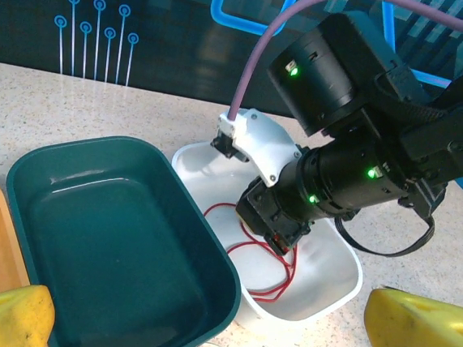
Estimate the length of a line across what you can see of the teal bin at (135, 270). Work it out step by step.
Real span ≈ 16.2 cm
Edges: (31, 280), (210, 228)
Span in pixels = sqrt((210 - 31)^2 + (280 - 228)^2) = 186 px
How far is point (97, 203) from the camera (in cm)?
37.5
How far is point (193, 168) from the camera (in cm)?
43.0
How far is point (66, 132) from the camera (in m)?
0.45
